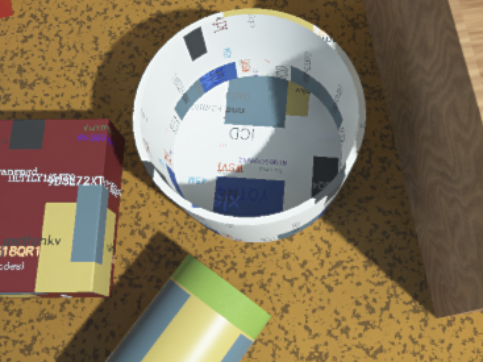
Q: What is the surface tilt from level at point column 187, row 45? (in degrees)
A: Around 87 degrees
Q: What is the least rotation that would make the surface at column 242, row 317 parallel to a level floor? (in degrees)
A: Around 41 degrees
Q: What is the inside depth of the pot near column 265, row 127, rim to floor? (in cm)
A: Around 7.2 centimeters
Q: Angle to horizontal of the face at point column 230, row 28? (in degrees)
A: Around 88 degrees
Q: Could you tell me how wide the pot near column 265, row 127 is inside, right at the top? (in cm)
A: Around 11.6 centimeters
